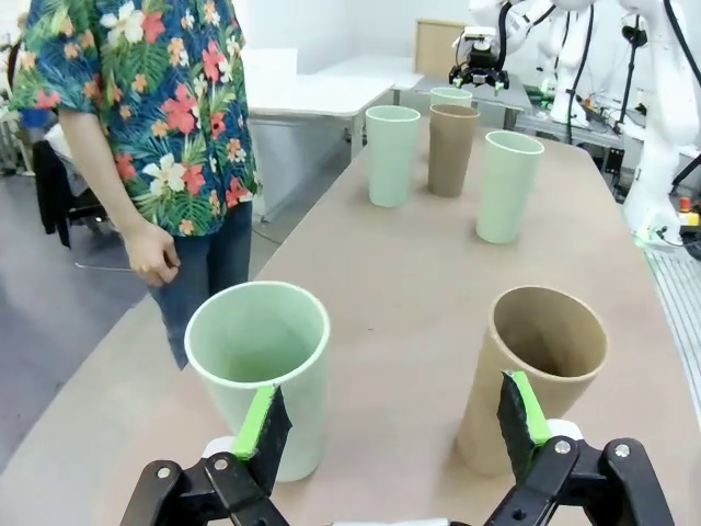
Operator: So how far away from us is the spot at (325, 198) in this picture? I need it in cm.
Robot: 69.8
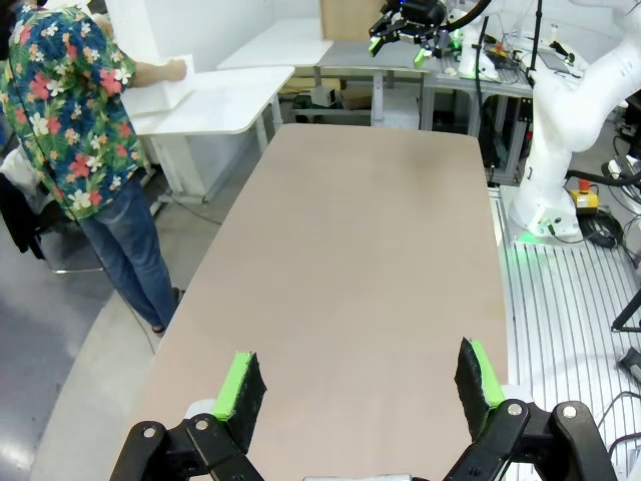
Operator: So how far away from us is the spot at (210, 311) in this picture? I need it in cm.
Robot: 64.6
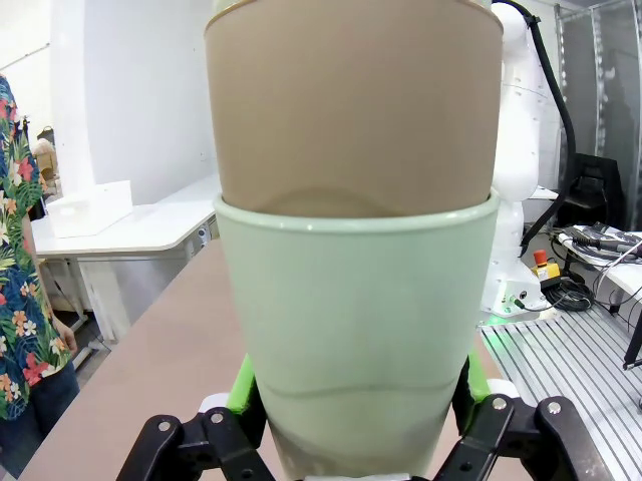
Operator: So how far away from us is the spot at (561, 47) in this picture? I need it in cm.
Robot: 297.3
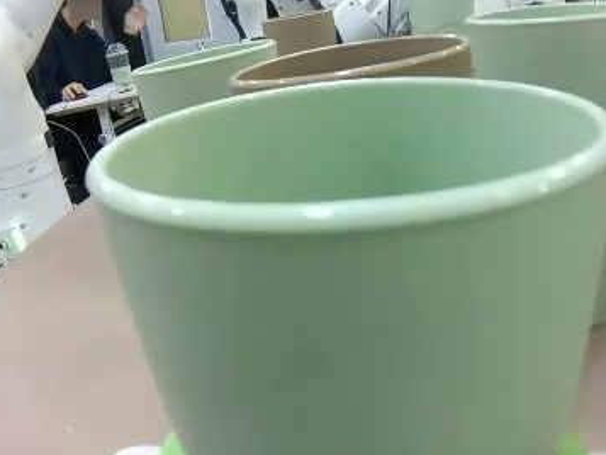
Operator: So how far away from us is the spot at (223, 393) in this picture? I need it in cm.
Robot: 7.2
